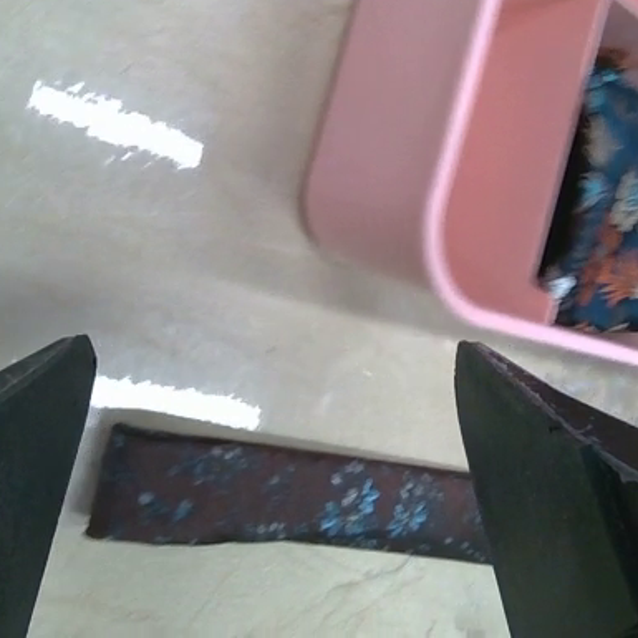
(1) Is the pink tray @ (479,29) right of the gripper or left of it?
Solution: right
(2) Would the hand remain short of the pink tray following a 0.04m forward move along its axis?
Solution: Yes.
